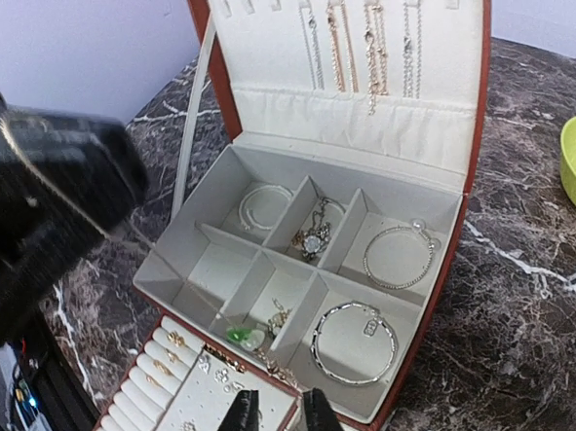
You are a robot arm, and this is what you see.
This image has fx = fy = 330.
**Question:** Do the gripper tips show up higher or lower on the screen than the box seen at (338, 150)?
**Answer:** lower

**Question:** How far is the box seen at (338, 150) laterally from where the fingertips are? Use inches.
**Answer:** 1.9 inches right

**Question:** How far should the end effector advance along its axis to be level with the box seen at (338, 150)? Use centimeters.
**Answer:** 21.2 centimeters

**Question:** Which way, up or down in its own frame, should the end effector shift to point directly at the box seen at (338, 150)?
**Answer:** up

